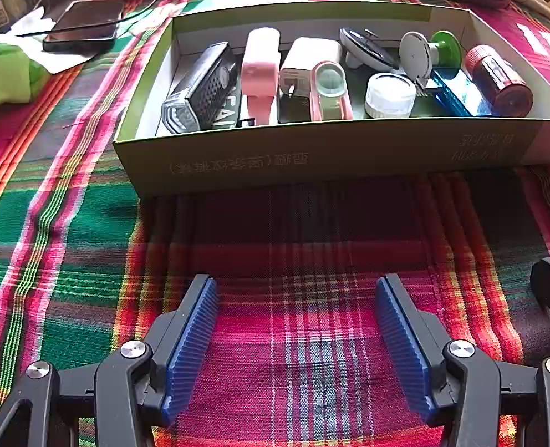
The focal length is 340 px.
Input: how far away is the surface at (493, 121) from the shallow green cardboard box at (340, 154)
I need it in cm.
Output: It comes to 7.5cm.
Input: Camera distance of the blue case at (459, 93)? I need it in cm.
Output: Estimated at 17.1cm.
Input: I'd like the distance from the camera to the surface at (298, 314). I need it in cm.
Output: Around 12.3cm.
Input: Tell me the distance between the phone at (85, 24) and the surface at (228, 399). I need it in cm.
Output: My estimate is 36.0cm.
